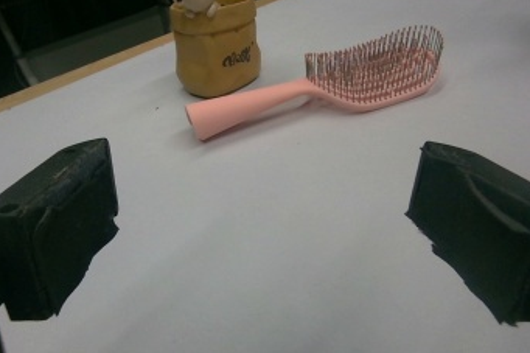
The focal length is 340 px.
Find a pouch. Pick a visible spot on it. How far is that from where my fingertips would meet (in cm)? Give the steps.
Where the fingertips would meet: pixel (271, 175), depth ≈ 11.2 cm
Pouch: pixel (218, 42), depth ≈ 29.0 cm
Ahead = object depth - fingertip depth = 29.0 - 11.2 = 17.8 cm
Right of the fingertips ≈ -2.9 cm
Down from the fingertips ≈ -11.1 cm
Total distance = √(ahead² + right² + down²) = √(17.8² + (-2.9)² + (-11.1)²) = 21.2 cm
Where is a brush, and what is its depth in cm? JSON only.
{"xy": [316, 84], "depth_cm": 27.5}
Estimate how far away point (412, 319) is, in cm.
14.5
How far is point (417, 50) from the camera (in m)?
0.30
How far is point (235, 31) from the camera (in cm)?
29.4
